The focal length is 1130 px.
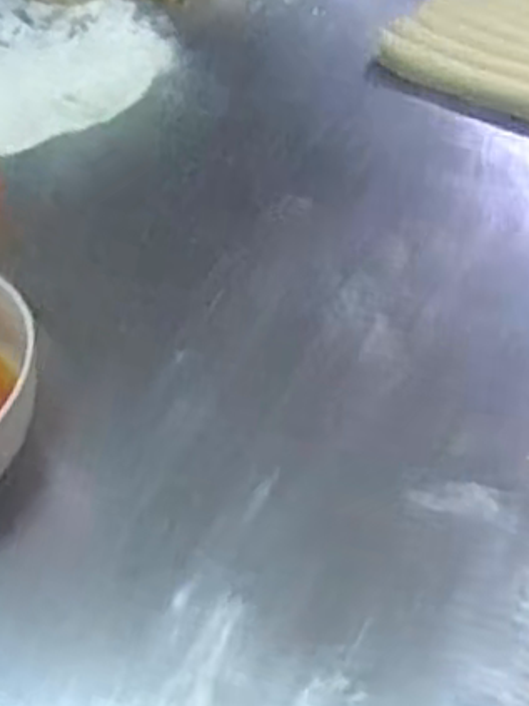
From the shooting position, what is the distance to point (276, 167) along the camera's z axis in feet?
2.426

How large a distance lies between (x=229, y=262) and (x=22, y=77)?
0.901 feet

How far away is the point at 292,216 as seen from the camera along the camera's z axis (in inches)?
28.21

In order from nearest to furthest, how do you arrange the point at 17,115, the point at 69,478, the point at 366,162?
the point at 69,478 → the point at 366,162 → the point at 17,115

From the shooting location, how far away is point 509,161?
743 mm

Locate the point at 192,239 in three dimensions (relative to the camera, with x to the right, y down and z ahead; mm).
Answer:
(-45, -72, 715)

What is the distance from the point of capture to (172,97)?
825 millimetres

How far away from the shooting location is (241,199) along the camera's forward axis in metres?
0.734

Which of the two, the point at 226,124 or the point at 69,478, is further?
the point at 226,124

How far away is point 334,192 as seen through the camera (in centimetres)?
72.2

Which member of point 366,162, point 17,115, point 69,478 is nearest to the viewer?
point 69,478

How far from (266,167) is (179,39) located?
20.7 cm

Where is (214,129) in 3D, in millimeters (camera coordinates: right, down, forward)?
(-35, -157, 787)

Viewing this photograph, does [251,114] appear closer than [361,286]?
No

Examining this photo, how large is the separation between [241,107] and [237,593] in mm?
373

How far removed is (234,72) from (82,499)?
36.0cm

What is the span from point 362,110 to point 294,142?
2.06 inches

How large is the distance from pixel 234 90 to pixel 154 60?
92 millimetres

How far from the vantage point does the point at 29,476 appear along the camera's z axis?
0.659 metres

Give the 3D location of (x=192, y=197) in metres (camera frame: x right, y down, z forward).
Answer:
(-0.047, -0.101, 0.735)

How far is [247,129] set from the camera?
0.776 m

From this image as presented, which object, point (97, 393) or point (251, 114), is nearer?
point (97, 393)

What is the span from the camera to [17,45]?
890mm
